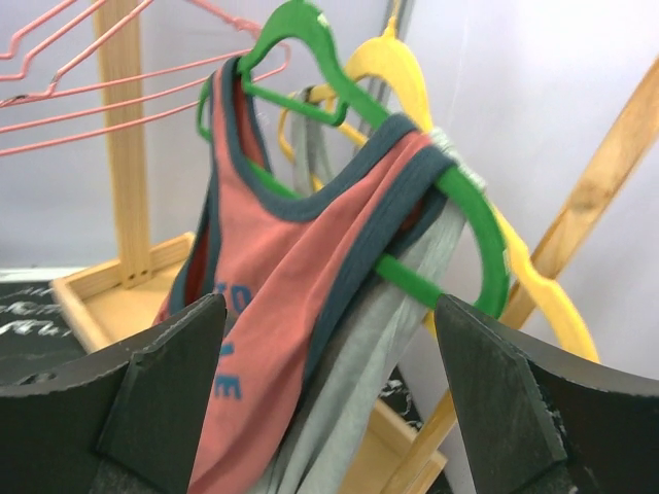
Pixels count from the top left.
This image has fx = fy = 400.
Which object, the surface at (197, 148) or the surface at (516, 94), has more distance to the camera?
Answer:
surface at (197, 148)
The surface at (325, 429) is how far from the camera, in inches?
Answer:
11
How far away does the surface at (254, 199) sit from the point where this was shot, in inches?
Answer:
13
